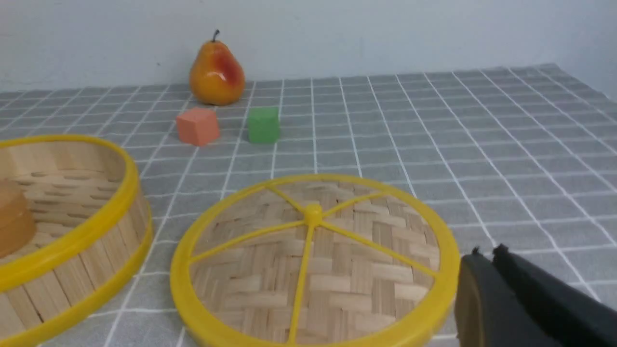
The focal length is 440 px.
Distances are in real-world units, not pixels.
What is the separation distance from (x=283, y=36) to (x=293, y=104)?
0.471ft

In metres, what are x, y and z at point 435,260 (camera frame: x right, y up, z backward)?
(0.094, -0.062, -0.325)

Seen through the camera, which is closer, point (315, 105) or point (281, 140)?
point (281, 140)

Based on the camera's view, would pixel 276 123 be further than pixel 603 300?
Yes

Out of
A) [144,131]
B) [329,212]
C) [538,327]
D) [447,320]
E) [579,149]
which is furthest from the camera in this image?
[144,131]

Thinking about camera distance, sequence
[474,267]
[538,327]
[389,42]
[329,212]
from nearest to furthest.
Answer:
[538,327] < [474,267] < [329,212] < [389,42]

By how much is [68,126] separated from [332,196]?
0.46 m

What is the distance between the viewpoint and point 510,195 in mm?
434

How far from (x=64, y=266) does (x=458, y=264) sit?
0.917 feet

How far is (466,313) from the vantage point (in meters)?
0.10

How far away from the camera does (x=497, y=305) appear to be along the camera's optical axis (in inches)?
3.67

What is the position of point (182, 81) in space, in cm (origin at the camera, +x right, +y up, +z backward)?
(-22.4, 17.1, -78.0)

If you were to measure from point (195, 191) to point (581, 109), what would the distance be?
51.8cm

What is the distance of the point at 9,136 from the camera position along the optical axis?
0.62 m

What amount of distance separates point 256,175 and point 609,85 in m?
0.68

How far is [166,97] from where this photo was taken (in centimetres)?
72.6

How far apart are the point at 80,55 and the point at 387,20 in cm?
52.5

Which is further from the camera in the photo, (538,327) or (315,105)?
(315,105)

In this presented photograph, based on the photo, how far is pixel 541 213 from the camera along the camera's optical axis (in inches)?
16.01

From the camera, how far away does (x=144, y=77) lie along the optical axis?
2.547 ft

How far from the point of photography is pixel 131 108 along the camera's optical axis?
2.275 ft

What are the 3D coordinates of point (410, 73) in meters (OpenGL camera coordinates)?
(0.179, 0.183, -0.768)

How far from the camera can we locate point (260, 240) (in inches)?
13.66
